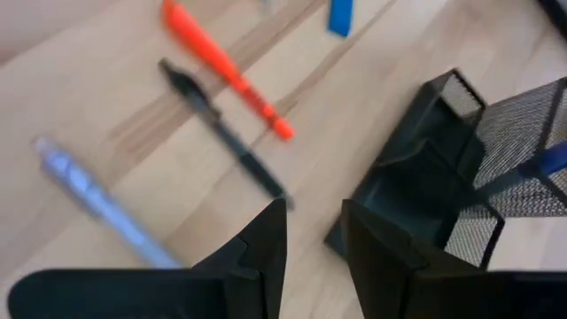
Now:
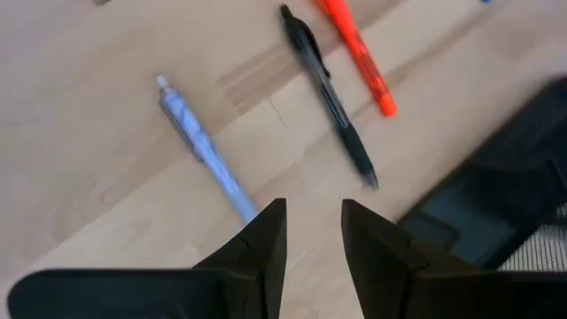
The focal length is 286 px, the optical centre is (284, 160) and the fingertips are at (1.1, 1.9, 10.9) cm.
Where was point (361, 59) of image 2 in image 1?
[249, 94]
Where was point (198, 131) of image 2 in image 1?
[89, 186]
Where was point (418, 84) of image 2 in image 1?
[308, 107]
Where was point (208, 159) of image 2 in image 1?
[105, 212]
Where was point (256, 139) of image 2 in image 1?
[158, 183]
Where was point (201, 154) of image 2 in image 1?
[96, 208]
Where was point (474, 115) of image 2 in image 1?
[367, 124]
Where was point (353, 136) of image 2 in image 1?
[258, 164]
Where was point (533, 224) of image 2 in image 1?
[454, 213]
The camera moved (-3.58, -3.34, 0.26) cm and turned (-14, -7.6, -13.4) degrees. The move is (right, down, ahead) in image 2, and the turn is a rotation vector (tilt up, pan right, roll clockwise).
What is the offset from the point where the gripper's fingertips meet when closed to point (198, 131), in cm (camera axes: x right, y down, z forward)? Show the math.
Match in image 1: (89, 186)
Lens distortion: small
Corrected for the turn = (89, 186) rotated by (14, 7.6, 13.4) degrees = (143, 77)
Parallax in x = 143 - 198 = -55 px
Pixels from centre = 143 - 284 = -141 px
Depth = (focal length * move right - pixels from centre * move ahead) / parallax = (286 * (-3.58) - (-141) * 0.26) / (-55) = (-1023.88 - (-36.66)) / (-55) = -987.22 / (-55) = 17.9 cm
Right of the camera = (x - centre x) * depth / focal length = (198 - 284) * 17.9 / 286 = -5.4 cm
Down from the camera = (y - centre y) * depth / focal length = (131 - 160) * 17.9 / 286 = -1.8 cm
From the fingertips = (right, down, depth) - fingertips = (-5.4, -1.8, 17.9) - (1.1, 1.9, 10.9) = (-6.5, -3.7, 7.0) cm
Between the fingers? no
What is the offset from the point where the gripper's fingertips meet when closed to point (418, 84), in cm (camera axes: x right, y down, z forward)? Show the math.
Match in image 1: (308, 107)
Lens distortion: small
Corrected for the turn = (308, 107) rotated by (14, 7.6, 13.4) degrees = (372, 41)
Parallax in x = 372 - 418 = -46 px
Pixels from centre = 372 - 284 = 88 px
Depth = (focal length * move right - pixels from centre * move ahead) / parallax = (286 * (-3.58) - 88 * 0.26) / (-46) = (-1023.88 - 22.88) / (-46) = -1046.76 / (-46) = 22.8 cm
Right of the camera = (x - centre x) * depth / focal length = (418 - 284) * 22.8 / 286 = 10.7 cm
Down from the camera = (y - centre y) * depth / focal length = (84 - 160) * 22.8 / 286 = -6.1 cm
From the fingertips = (right, down, depth) - fingertips = (10.7, -6.1, 22.8) - (1.1, 1.9, 10.9) = (9.6, -8.0, 11.9) cm
Between the fingers? no
